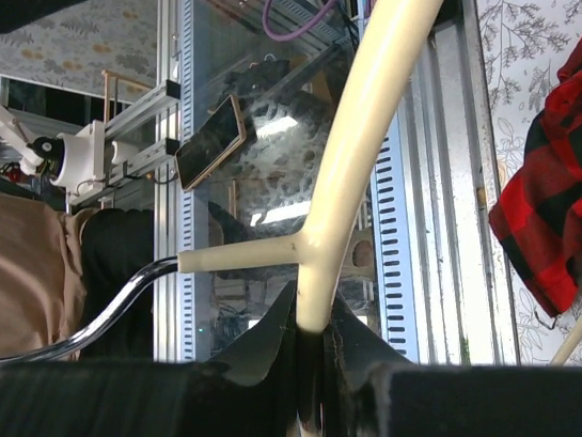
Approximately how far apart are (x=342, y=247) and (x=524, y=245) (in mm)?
311

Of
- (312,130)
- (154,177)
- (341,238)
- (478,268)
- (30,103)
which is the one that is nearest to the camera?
(341,238)

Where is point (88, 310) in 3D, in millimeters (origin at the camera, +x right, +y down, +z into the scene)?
(-470, 214, 986)

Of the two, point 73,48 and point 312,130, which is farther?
point 73,48

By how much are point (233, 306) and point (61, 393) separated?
0.574 metres

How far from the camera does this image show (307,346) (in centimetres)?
8.4

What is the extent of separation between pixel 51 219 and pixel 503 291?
1067 mm

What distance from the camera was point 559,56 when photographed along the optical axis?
0.337 metres

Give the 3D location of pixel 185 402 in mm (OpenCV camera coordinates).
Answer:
(-8, 14, 32)

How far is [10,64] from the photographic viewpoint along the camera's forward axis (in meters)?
1.798

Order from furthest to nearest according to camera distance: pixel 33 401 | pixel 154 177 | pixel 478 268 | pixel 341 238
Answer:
1. pixel 154 177
2. pixel 478 268
3. pixel 341 238
4. pixel 33 401

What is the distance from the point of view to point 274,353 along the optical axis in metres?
0.079

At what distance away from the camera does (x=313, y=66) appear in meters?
0.533

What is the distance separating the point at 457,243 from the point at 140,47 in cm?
222.4

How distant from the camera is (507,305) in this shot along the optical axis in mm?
344

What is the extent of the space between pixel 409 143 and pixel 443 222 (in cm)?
9.1

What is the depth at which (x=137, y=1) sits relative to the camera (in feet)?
7.351

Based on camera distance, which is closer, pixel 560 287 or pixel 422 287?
pixel 560 287

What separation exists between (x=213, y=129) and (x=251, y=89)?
9.0 cm

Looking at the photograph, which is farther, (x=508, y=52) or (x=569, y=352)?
(x=508, y=52)

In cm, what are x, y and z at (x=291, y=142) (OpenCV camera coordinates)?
(0.1, -9.8, 54.5)

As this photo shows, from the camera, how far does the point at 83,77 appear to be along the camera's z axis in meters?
1.979

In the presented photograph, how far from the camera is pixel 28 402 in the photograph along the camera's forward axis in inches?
1.30
